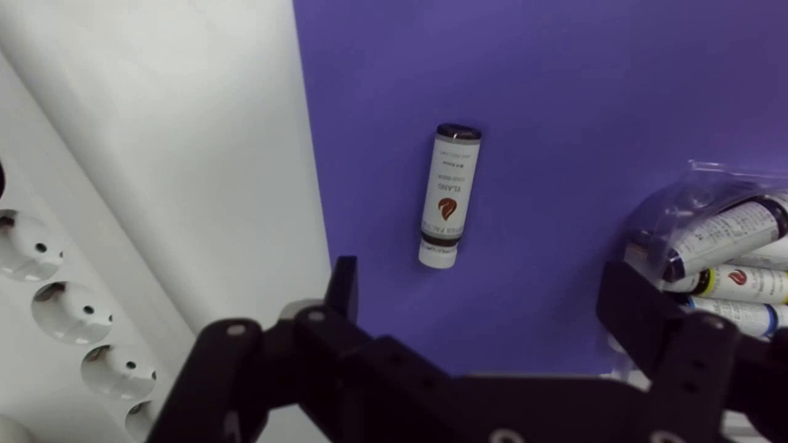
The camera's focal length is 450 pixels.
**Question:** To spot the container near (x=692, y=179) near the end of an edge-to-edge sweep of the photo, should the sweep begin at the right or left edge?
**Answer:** left

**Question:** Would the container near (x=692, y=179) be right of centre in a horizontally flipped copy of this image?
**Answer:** no

